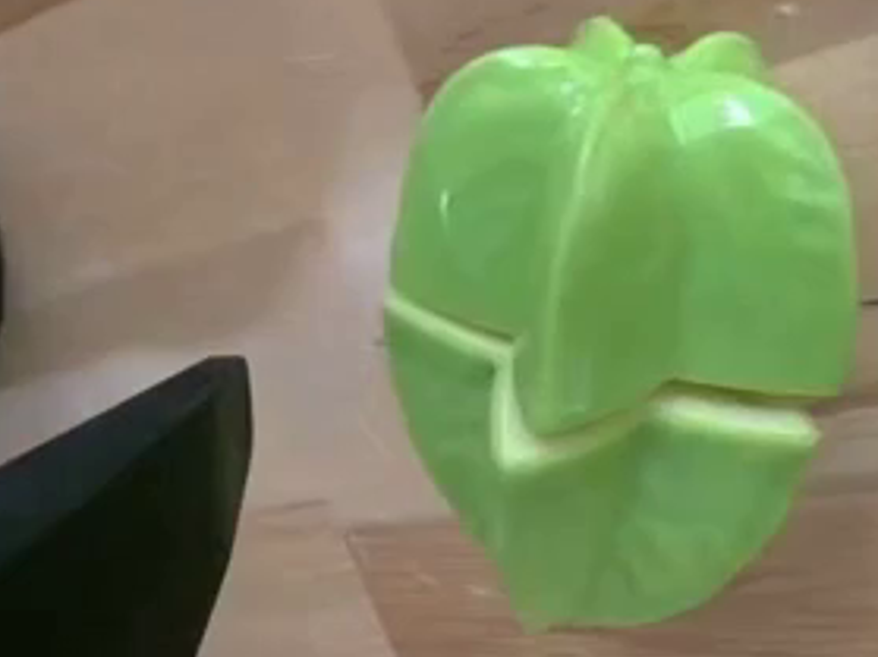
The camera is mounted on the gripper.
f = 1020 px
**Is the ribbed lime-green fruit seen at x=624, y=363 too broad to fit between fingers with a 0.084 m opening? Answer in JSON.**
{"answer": false}

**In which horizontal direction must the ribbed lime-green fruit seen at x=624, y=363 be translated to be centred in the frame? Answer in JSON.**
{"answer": "left"}

